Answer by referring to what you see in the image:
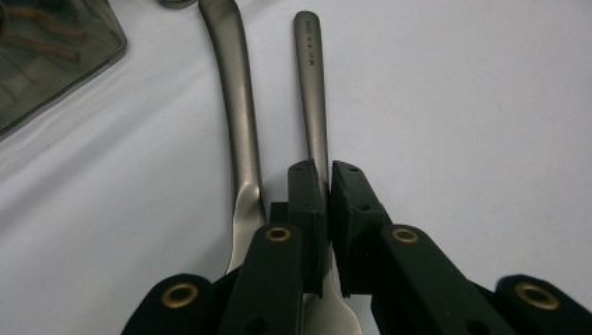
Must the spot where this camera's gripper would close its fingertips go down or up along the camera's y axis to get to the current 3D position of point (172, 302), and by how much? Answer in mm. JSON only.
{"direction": "down", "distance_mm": 17}

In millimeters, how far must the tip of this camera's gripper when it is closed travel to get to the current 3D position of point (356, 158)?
20

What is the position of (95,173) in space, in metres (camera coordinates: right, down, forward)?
(-0.072, 0.002, 0.109)

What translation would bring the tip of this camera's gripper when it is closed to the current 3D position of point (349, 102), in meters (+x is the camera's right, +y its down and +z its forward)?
(0.014, -0.036, 0.019)

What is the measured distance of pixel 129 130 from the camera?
11.7cm

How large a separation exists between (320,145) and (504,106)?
94 millimetres

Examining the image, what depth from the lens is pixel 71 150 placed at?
11.2 cm

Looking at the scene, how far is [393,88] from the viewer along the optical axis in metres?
0.138

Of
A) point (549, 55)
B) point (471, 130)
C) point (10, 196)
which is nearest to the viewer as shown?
point (10, 196)

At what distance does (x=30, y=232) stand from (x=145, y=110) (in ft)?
0.185

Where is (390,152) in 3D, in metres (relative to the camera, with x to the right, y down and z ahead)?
(0.038, -0.006, 0.123)

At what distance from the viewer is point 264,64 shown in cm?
13.6

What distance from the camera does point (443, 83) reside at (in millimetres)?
142

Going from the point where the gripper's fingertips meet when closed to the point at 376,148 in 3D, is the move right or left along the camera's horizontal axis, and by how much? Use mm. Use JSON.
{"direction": "right", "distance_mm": 23}

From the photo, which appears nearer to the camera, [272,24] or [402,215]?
[402,215]

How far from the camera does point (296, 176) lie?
0.301 feet

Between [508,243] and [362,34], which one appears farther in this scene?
[362,34]

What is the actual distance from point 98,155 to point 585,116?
0.696 ft

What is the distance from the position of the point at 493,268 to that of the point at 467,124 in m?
0.061

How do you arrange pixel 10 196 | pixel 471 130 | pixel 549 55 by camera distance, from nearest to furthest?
pixel 10 196 < pixel 471 130 < pixel 549 55

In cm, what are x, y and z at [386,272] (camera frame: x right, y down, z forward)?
(2.0, 2.4, 6.8)

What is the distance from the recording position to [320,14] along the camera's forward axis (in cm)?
15.4

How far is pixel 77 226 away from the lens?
101mm

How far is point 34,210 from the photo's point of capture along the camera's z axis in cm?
10.2

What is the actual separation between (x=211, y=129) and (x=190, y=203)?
0.102 feet

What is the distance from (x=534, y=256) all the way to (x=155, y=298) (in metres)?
0.126

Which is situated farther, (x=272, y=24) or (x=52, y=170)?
(x=272, y=24)
